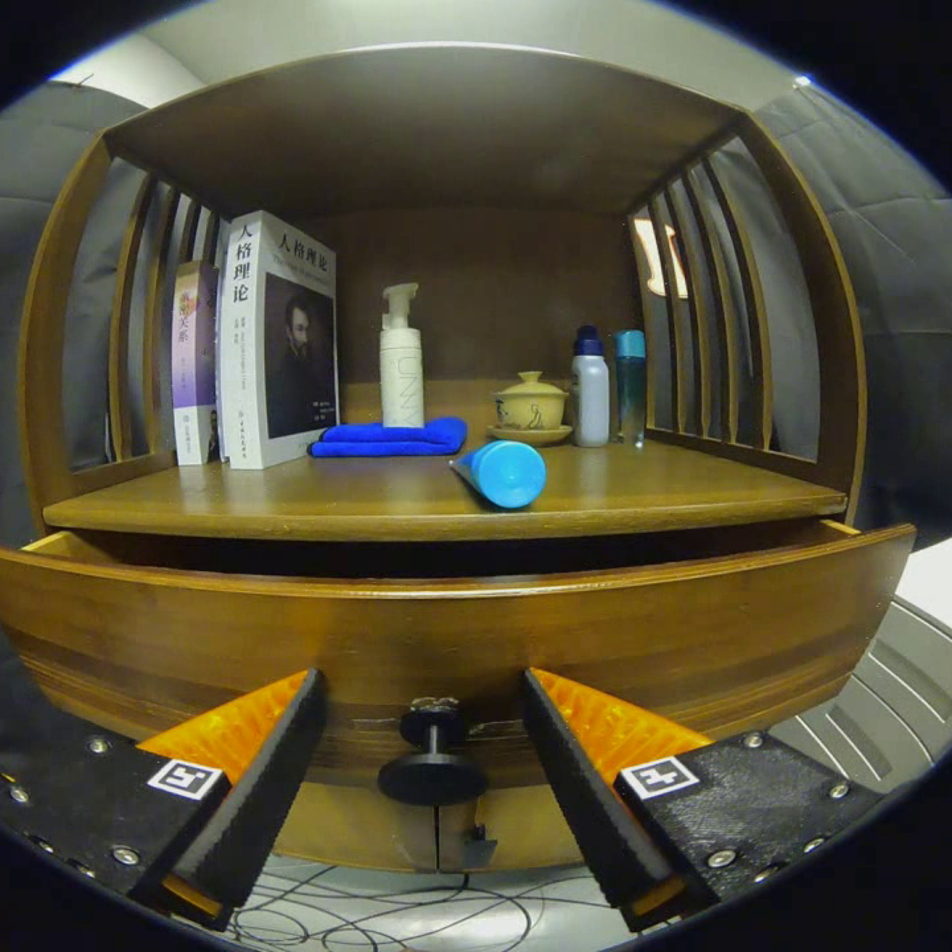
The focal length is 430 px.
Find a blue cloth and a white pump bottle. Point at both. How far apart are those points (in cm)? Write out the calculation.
Blue cloth: pixel (355, 438), depth: about 39.1 cm
White pump bottle: pixel (402, 341), depth: about 41.2 cm
Gap across the image: about 12.4 cm
Depth gap = 41.2 - 39.1 = 2.1 cm
Straight-line distance = sqrt(gap across the image^2 + depth gap^2) = sqrt(12.4^2 + 2.1^2) = 12.6 cm
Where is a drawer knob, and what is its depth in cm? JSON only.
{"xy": [431, 778], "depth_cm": 10.5}
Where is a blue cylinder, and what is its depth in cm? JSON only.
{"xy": [501, 467], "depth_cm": 19.5}
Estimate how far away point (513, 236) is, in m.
0.464
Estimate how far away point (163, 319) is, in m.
0.333
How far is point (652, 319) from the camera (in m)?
0.443
